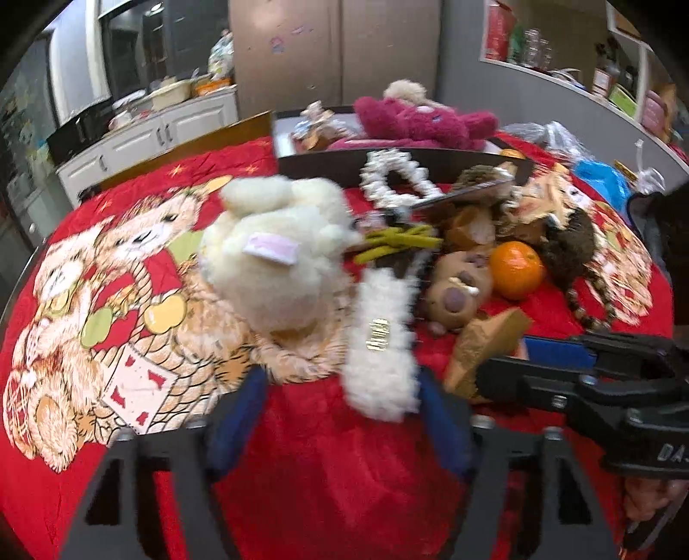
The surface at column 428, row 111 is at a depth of 0.223 meters.
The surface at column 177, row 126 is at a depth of 1.029 meters.
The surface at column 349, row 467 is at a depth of 0.092 meters.
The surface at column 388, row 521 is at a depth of 0.075 meters.
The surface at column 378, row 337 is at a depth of 0.104 meters.
